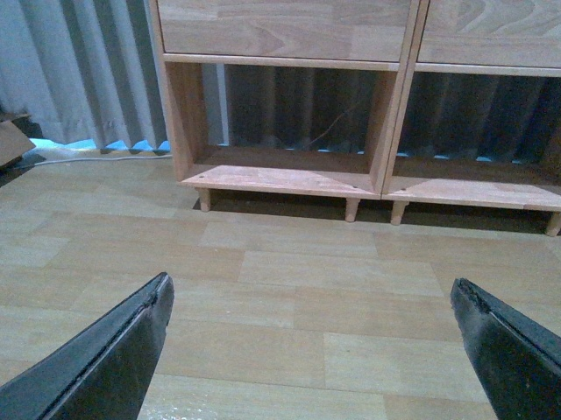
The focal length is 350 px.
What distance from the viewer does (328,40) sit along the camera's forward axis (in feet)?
2.567

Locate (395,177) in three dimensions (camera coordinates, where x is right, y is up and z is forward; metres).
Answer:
(0.363, 0.119, 1.097)

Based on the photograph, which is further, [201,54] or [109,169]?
[109,169]

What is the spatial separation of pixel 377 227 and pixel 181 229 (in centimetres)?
59.8

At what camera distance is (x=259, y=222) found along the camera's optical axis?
108.8 centimetres

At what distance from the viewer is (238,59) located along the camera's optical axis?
32.49 inches

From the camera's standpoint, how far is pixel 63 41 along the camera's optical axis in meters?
1.182

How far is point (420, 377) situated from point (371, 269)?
0.307 meters

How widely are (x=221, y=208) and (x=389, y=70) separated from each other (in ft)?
2.108

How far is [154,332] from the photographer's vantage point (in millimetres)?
89

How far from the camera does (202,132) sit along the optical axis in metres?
1.169

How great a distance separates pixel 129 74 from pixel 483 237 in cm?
131.7

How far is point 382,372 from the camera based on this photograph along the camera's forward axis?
671 millimetres

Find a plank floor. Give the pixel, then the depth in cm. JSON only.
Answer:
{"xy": [288, 298], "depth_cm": 82.7}

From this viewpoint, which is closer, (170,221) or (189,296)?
(189,296)

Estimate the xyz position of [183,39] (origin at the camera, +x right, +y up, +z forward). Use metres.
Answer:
(-0.225, 0.410, 0.812)

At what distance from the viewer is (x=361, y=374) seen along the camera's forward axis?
0.667 meters

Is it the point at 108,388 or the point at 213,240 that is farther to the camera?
the point at 213,240
